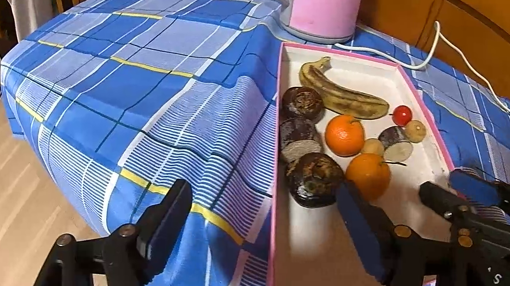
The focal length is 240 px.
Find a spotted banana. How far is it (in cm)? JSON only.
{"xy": [343, 92], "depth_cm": 24.8}
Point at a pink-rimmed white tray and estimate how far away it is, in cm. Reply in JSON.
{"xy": [433, 135], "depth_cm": 22.2}
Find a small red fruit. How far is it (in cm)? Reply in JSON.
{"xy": [402, 116], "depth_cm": 24.6}
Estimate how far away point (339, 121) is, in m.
0.208
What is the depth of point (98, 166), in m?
0.185
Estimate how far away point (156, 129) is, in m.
0.221
